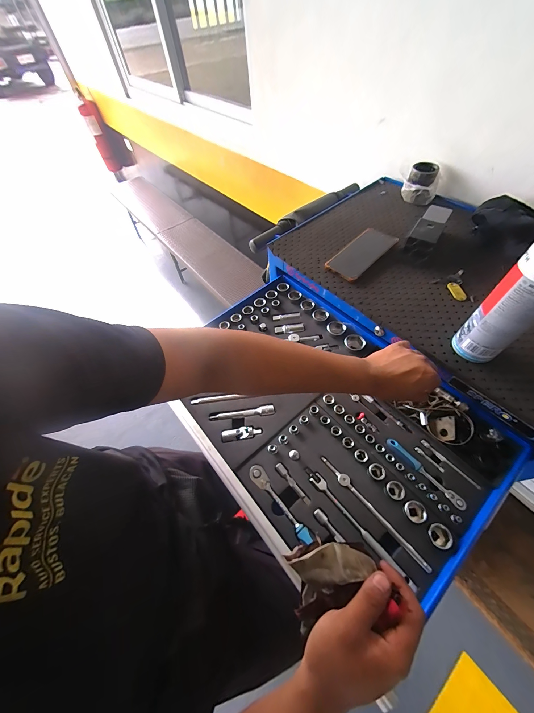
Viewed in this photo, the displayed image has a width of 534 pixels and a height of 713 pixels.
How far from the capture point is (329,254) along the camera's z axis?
23.60 inches

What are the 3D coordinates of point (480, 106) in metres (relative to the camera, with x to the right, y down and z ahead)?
(0.470, -0.550, 0.572)

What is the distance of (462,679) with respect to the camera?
0.842m

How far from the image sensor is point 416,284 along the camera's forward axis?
20.86 inches

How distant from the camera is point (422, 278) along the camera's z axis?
1.759 ft

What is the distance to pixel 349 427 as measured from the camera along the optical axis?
0.464 meters

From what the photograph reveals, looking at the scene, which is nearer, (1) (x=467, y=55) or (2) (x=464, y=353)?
(2) (x=464, y=353)

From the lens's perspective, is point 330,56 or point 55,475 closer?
point 55,475

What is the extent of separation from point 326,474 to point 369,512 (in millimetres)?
78

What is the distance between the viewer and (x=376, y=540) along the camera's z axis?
378mm

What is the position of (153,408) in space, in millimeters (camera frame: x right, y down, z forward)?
(-617, 281, 1408)

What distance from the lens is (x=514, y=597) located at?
92.6cm

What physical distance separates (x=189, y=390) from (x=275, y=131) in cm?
137.3

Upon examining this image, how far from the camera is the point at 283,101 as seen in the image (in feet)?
3.403

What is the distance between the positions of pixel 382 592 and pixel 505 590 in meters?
1.169

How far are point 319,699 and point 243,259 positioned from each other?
1.521 metres

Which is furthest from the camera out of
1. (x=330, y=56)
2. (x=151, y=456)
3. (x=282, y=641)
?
(x=330, y=56)

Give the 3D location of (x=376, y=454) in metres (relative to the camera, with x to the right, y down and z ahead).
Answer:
(0.184, 0.165, 0.437)

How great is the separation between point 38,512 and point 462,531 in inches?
19.61

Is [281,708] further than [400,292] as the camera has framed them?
No

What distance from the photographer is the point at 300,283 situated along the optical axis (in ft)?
2.086

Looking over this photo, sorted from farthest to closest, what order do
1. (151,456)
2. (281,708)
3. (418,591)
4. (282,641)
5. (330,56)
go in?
(330,56) > (151,456) > (282,641) > (418,591) > (281,708)

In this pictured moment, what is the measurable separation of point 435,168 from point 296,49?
27.98 inches
